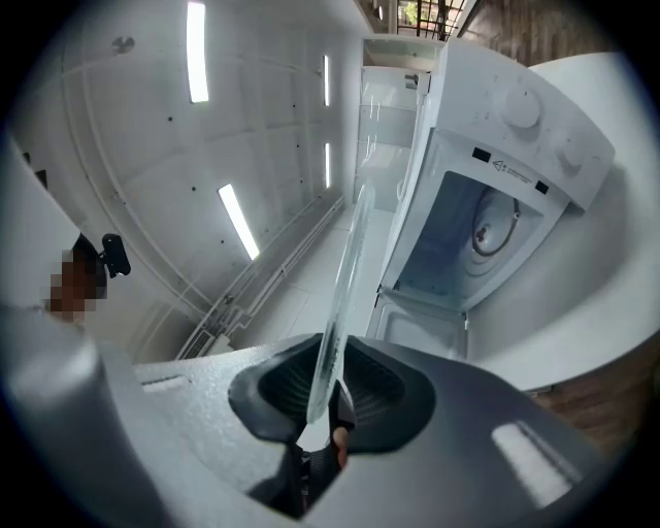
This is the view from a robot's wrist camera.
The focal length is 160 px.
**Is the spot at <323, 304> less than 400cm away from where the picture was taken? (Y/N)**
Y

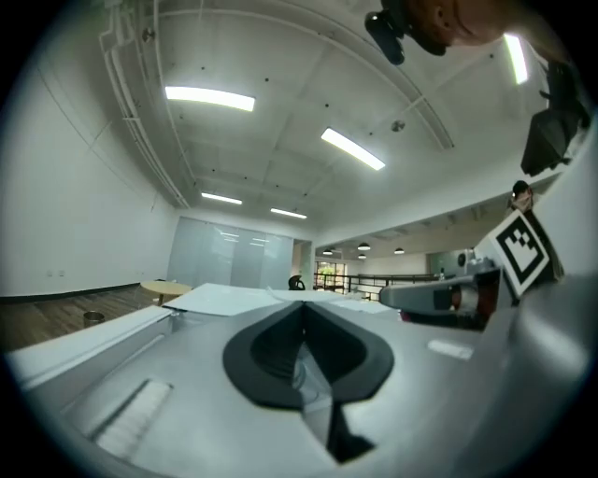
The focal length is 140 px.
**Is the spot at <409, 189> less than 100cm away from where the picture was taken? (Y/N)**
N

